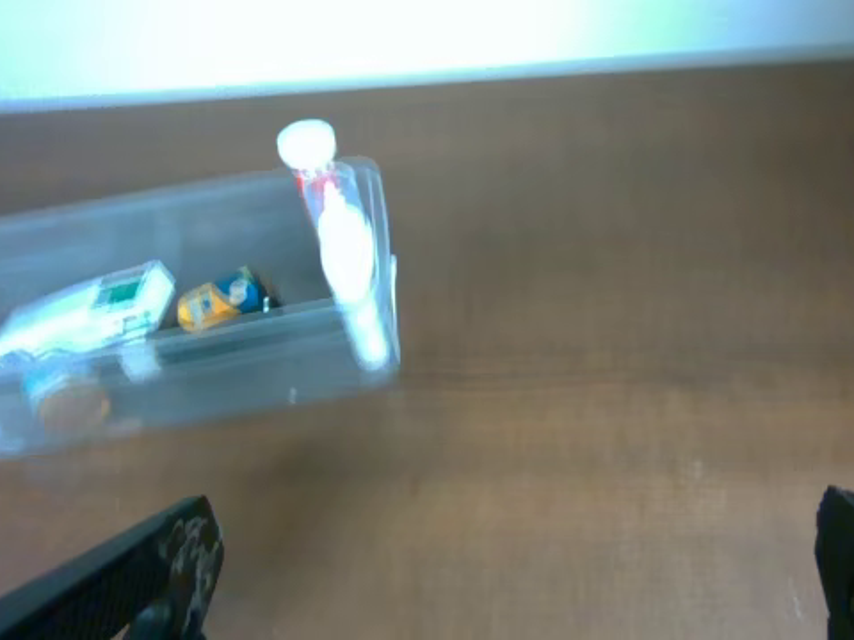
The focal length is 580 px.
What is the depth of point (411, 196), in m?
0.531
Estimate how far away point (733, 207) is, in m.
0.496
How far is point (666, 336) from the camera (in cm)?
41.8
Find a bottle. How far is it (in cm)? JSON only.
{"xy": [308, 143], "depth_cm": 35.1}
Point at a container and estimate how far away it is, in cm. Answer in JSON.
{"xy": [169, 381], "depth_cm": 35.4}
